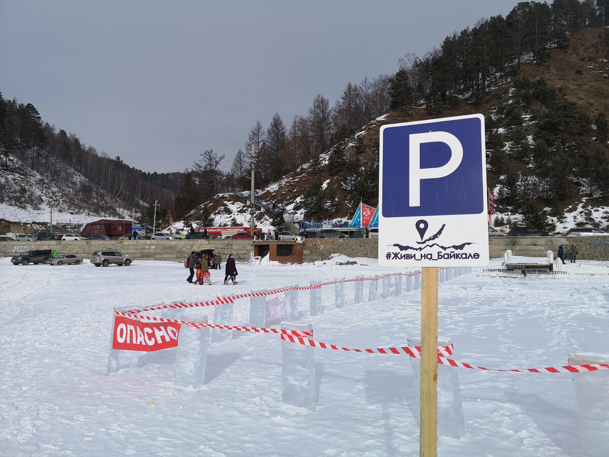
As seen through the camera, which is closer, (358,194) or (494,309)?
(494,309)

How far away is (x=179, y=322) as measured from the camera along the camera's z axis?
5.39 m

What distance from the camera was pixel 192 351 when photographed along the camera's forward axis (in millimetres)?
5133

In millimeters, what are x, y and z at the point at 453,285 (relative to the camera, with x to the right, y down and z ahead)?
(6133, 2330, 16766)

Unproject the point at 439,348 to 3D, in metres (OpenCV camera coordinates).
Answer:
(1.25, 1.11, 3.76)

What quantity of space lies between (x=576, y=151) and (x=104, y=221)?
66234mm

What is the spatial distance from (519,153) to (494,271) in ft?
149

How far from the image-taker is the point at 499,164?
58.0m

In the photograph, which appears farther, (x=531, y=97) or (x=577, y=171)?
(x=531, y=97)

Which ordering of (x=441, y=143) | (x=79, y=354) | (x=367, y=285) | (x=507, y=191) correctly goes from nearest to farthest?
(x=441, y=143) → (x=79, y=354) → (x=367, y=285) → (x=507, y=191)

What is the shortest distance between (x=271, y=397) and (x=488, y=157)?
62.0 meters

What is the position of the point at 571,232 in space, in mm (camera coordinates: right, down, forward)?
(21470, 347, 32781)

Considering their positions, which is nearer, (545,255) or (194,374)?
(194,374)

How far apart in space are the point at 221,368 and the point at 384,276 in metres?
9.59

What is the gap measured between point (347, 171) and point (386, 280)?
167 ft

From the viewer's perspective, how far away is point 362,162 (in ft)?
227

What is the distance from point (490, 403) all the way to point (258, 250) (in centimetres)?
3089

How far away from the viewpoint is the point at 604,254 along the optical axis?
28875 mm

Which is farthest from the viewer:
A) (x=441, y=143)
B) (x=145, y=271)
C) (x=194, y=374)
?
(x=145, y=271)

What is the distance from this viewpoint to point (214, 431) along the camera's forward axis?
12.7 feet

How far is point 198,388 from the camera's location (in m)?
5.11

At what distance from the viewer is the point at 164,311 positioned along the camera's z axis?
6.86 meters

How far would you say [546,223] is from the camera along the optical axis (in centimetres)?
4553
